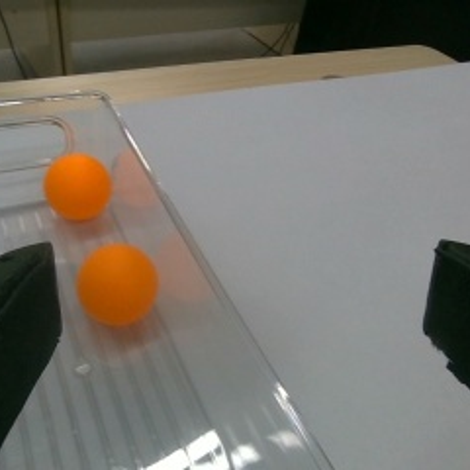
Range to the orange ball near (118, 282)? I'd say 194 mm.
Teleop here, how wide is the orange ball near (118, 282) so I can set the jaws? Around 38 mm across.
